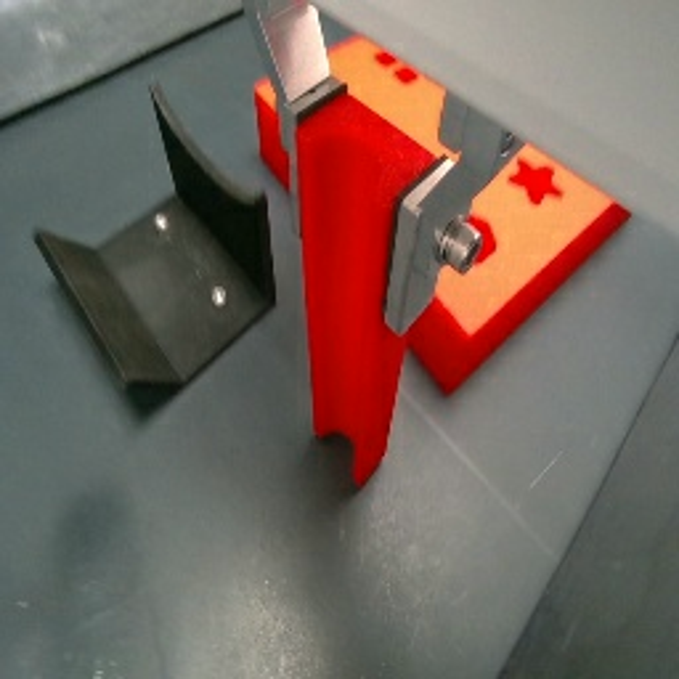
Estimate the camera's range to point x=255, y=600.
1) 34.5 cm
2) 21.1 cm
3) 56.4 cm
2) 21.1 cm
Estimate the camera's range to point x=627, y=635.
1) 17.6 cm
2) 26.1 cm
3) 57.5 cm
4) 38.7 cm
1) 17.6 cm
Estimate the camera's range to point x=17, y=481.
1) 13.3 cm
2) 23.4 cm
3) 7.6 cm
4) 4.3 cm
2) 23.4 cm
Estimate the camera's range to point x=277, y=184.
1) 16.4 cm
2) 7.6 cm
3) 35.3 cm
3) 35.3 cm
